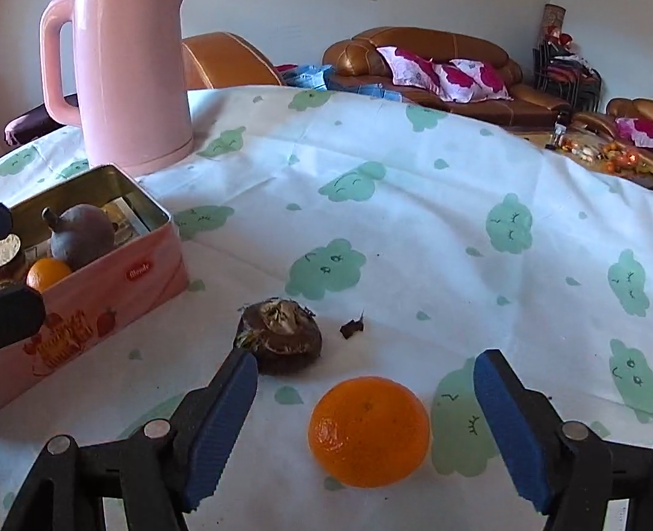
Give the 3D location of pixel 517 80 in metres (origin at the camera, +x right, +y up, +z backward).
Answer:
(1.798, 1.785, -2.889)

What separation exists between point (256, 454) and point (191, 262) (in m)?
0.15

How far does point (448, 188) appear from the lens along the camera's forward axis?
317 millimetres

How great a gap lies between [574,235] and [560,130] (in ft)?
5.39

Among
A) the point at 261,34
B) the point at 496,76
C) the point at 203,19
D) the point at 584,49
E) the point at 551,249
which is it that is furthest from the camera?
the point at 584,49

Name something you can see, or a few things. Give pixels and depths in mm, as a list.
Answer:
- purple fruit (79, 233): 206 mm
- loose orange (369, 432): 127 mm
- pink kettle (130, 70): 300 mm
- dark brown fruit (280, 336): 171 mm
- small dark scrap (352, 327): 202 mm

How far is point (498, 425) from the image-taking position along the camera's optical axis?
84 mm

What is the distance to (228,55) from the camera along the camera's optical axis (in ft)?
3.88

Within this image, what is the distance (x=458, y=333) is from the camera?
7.93 inches

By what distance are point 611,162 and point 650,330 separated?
68.94 inches

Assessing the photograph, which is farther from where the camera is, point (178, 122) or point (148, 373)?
point (178, 122)

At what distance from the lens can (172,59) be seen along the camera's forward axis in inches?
12.93

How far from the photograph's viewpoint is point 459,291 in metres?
0.23

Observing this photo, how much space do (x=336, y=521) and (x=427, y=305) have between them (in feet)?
0.45

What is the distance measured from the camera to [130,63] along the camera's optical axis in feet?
0.97

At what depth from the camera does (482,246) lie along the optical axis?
0.872 feet

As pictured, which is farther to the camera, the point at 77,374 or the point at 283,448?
the point at 77,374

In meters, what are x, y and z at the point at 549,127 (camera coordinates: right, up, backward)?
(1.871, 1.181, -2.571)
